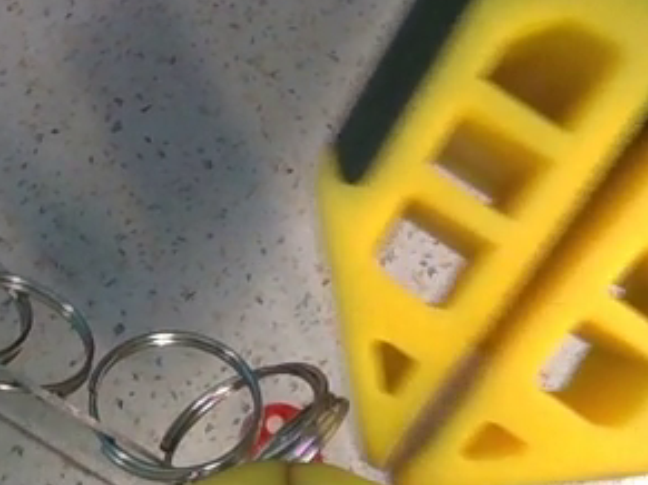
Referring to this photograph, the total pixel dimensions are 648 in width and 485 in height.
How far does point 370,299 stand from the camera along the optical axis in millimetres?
98

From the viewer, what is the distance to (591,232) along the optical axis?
9.4cm

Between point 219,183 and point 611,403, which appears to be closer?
point 611,403

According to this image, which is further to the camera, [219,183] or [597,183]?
[219,183]

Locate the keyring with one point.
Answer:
(18, 379)

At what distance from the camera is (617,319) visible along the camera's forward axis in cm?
9.2

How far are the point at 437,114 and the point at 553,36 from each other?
14mm

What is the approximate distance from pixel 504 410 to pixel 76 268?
20.4 cm

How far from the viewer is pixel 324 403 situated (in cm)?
26.3

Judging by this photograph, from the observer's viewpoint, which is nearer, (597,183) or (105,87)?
(597,183)

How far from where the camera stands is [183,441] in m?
0.261

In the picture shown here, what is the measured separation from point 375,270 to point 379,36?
0.760 feet

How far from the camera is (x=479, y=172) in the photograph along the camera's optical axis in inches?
4.04

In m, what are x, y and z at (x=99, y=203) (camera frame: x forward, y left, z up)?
(0.284, 0.075, 0.013)

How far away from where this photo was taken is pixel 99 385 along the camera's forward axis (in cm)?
26.4

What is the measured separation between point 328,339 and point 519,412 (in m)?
0.180

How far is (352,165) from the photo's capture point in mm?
95

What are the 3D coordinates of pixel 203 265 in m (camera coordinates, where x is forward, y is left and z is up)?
(0.280, 0.039, -0.007)
